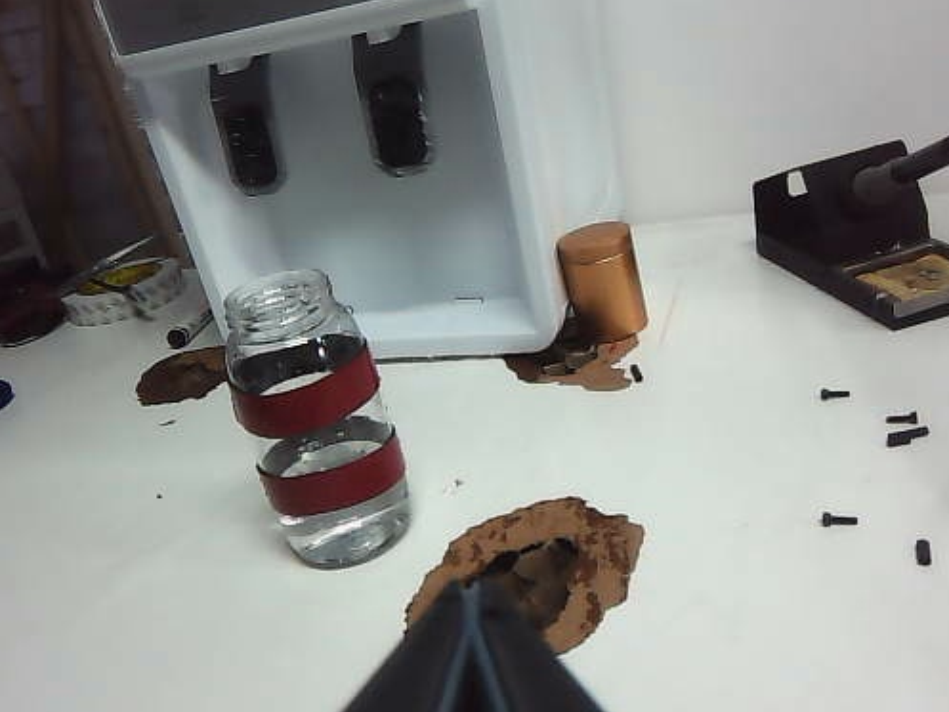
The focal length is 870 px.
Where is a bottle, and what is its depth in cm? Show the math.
Pixel: (300, 367)
Edges: (265, 277), (365, 559)
Size in the image = √((365 − 265)² + (559 − 277)²) = 299 px
Real size ≈ 13.5 cm
Distance = focal length × real size ÷ size in the image = 870 × 13.5 ÷ 299 = 39.3 cm
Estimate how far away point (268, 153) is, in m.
0.547
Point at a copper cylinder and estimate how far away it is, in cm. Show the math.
Pixel: (592, 252)
Edges: (590, 226), (615, 340)
Size in the image = √((615 − 590)² + (340 − 226)²) = 117 px
Real size ≈ 7.4 cm
Distance = focal length × real size ÷ size in the image = 870 × 7.4 ÷ 117 = 55.0 cm
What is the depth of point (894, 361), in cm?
45.5
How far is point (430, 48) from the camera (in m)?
0.504
